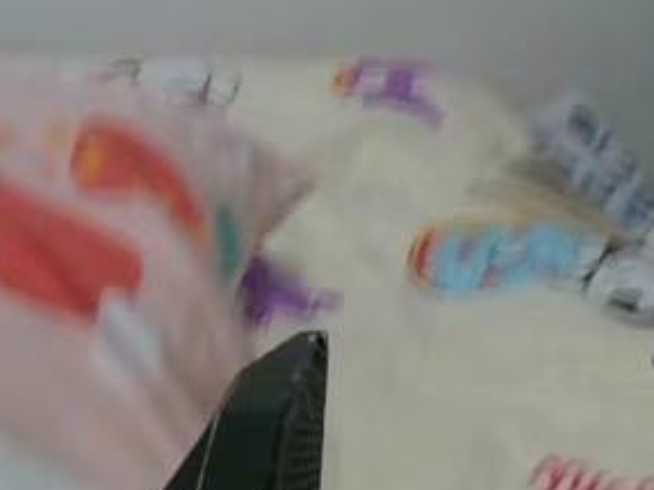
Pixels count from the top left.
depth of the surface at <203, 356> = 31 cm
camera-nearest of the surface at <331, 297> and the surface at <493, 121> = the surface at <331, 297>
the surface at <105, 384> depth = 27 cm
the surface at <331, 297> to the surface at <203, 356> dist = 29 cm
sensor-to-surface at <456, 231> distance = 70 cm
